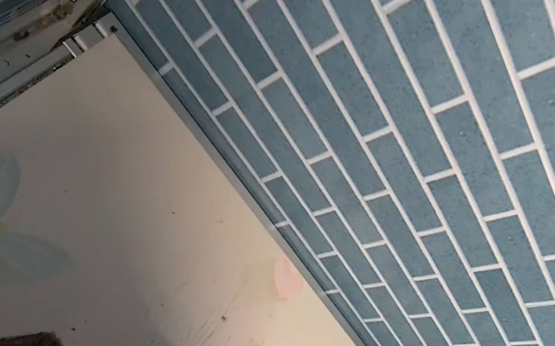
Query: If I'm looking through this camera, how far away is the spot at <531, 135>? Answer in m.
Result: Approximately 0.411 metres.
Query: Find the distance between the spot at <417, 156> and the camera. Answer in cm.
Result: Approximately 48.7 centimetres.
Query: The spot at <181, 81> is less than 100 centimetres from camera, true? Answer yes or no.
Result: Yes.
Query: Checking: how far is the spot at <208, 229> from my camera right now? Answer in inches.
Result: Approximately 22.3 inches.
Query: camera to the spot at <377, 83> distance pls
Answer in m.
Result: Approximately 0.468 metres.
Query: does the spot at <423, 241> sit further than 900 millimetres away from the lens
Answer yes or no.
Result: No.
